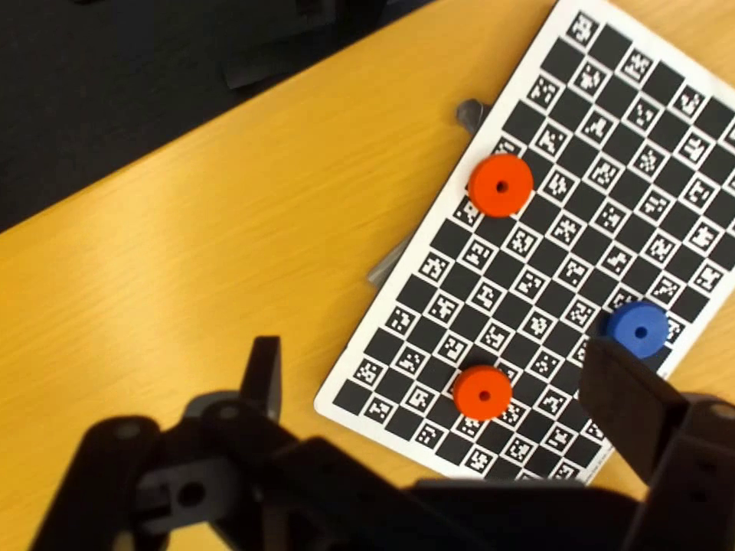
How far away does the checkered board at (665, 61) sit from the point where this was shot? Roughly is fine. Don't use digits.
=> thirteen inches
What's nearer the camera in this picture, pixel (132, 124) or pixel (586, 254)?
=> pixel (586, 254)
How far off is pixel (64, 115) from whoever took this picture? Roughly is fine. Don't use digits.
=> fifty-three inches
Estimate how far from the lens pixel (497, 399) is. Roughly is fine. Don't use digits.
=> fourteen inches
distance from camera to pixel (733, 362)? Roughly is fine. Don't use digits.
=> sixteen inches
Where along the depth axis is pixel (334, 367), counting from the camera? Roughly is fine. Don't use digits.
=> fourteen inches
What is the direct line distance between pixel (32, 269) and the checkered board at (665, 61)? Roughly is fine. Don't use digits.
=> sixteen inches
